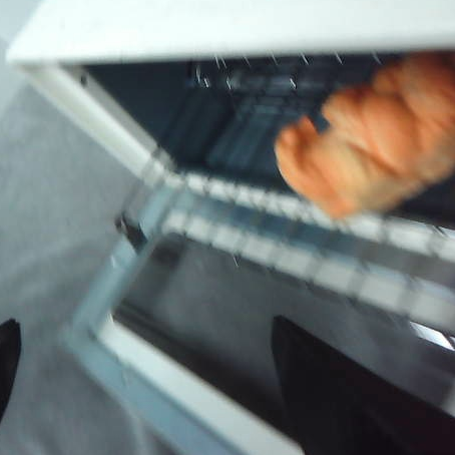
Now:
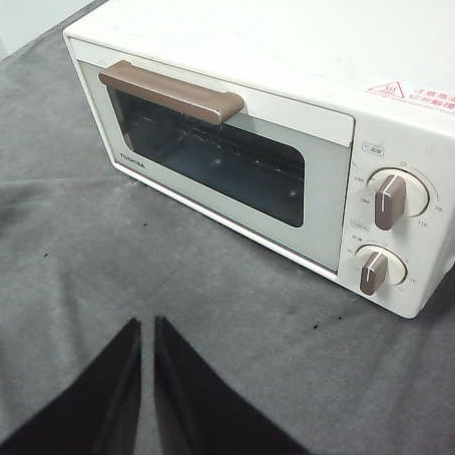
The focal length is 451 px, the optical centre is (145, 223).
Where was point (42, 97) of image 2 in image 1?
[62, 124]
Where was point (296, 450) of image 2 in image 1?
on the gripper
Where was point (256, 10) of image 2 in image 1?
out of view
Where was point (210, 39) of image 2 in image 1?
out of view
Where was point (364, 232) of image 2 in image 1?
out of view
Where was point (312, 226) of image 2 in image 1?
out of view
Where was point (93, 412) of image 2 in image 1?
on the gripper
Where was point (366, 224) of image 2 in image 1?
out of view
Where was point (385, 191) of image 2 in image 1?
out of view
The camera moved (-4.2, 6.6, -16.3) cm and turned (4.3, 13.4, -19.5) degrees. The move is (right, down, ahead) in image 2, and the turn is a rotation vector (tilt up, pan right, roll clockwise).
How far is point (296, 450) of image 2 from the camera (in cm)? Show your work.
Same point in image 1: it moves with the camera, so can't triangulate
Estimated depth ≈ 6.6 cm
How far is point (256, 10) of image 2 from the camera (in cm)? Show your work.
Same point in image 1: out of view, so can't triangulate
Estimated depth ≈ 37.3 cm
